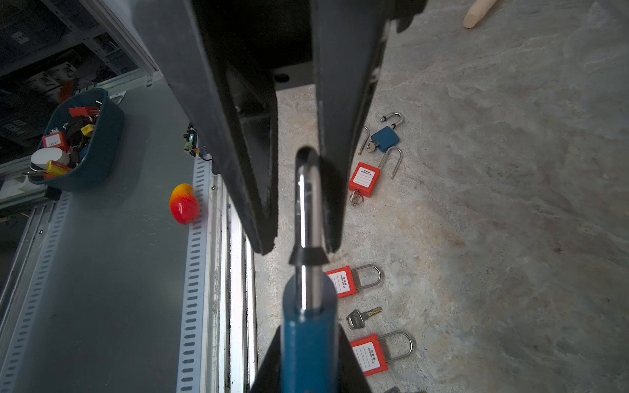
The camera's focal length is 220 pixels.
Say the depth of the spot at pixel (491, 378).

~0.265 m.

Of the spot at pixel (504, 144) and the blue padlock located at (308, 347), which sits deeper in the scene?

The spot at pixel (504, 144).

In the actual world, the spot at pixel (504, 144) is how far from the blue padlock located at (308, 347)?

~0.463 m.

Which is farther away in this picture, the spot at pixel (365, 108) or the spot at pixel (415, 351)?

The spot at pixel (415, 351).

